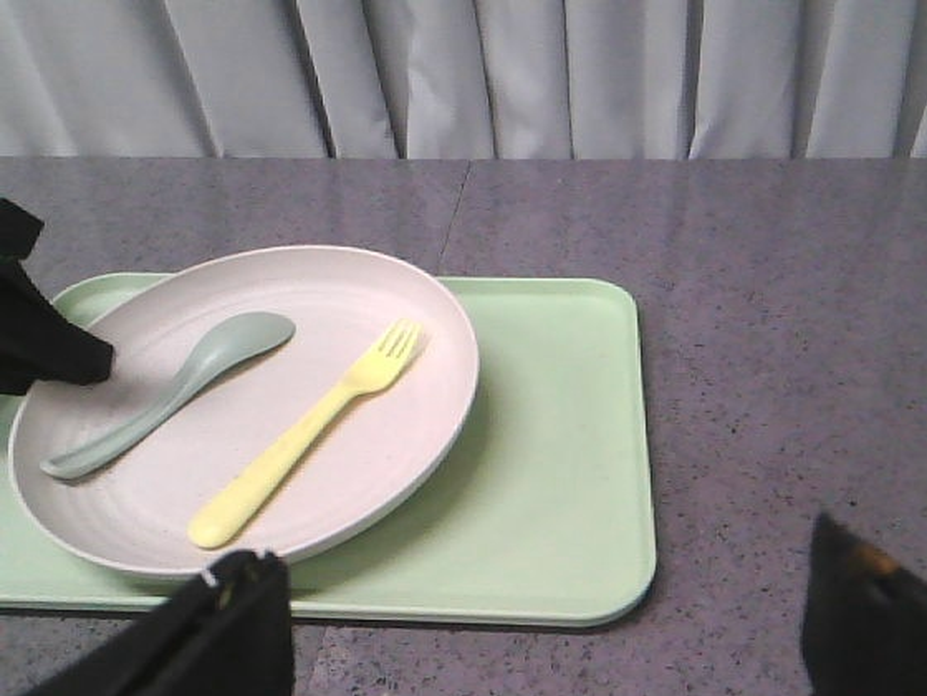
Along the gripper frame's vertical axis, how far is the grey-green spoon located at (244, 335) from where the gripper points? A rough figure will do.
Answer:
0.08m down.
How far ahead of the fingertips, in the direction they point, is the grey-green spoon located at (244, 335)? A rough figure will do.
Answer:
0.37m.
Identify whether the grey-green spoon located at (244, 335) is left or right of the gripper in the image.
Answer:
Left.
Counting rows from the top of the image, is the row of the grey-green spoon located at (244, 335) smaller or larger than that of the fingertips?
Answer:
Smaller.
